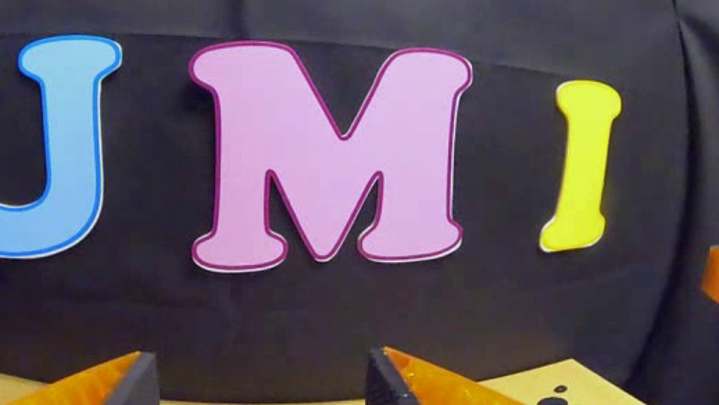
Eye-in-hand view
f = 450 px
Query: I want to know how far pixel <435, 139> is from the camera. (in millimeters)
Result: About 577 millimeters from the camera.
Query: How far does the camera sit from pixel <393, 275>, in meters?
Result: About 0.615 meters.
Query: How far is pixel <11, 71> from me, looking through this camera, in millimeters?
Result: I'd say 407 millimeters.
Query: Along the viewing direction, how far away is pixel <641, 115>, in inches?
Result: Its depth is about 26.6 inches.
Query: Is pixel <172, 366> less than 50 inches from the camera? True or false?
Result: True.
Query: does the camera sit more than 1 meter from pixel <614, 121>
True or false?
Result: False.
